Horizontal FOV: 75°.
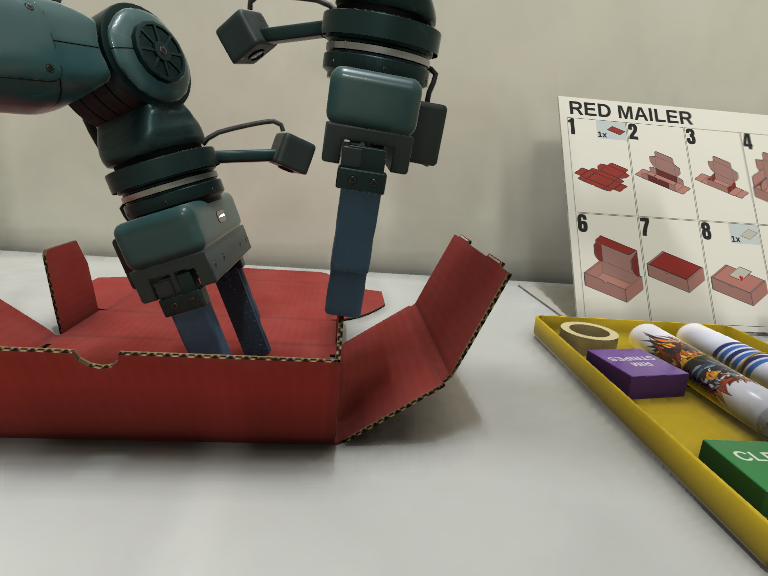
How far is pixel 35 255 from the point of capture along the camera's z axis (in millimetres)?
722

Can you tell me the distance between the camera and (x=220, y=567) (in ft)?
0.695

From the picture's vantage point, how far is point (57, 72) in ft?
0.826

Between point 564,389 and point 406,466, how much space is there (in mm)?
180

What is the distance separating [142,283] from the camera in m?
0.293

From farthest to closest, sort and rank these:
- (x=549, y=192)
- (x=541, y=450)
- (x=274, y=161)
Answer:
(x=549, y=192)
(x=274, y=161)
(x=541, y=450)

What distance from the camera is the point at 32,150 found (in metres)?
0.712

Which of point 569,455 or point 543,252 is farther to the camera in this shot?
point 543,252

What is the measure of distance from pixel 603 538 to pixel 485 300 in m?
0.137

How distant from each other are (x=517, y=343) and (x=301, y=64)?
0.486 meters

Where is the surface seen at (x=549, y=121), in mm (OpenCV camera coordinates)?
(244, -245, 741)

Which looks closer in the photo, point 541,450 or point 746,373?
point 541,450

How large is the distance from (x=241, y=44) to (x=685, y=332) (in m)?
0.478

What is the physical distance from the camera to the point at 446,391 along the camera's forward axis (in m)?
0.391

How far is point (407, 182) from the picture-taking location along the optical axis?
75.2 centimetres

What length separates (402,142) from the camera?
263 millimetres

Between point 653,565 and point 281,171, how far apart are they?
649 mm

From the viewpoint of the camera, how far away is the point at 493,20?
70.2 cm

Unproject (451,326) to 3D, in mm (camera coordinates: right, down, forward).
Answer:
(45, 26, 339)

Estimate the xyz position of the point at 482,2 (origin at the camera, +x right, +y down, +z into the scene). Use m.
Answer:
(0.136, -0.395, 0.695)

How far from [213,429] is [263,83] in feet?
1.837

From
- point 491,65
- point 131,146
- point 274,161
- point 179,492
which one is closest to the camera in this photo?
point 179,492

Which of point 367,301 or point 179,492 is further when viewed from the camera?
point 367,301
